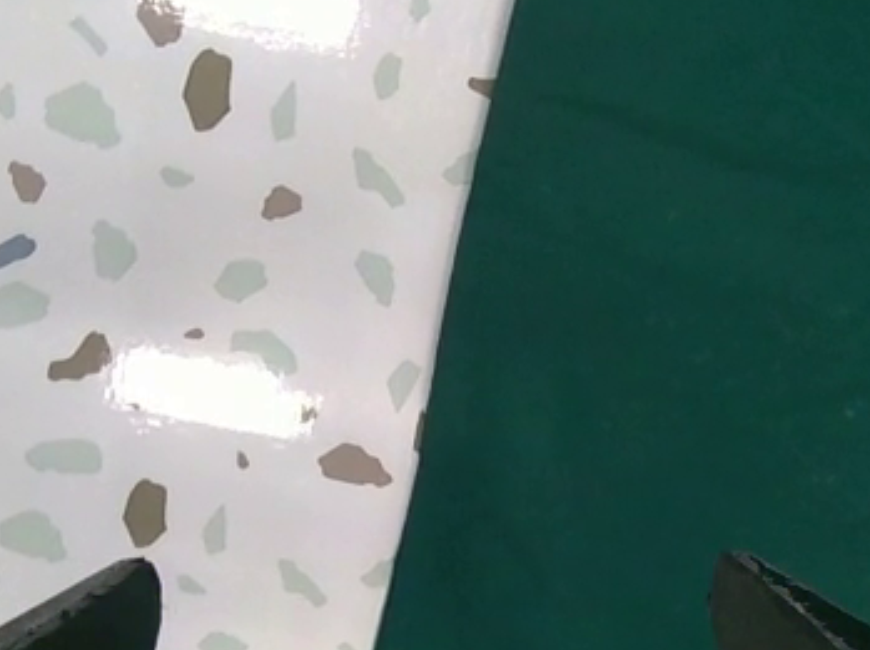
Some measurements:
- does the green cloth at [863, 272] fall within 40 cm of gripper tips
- yes
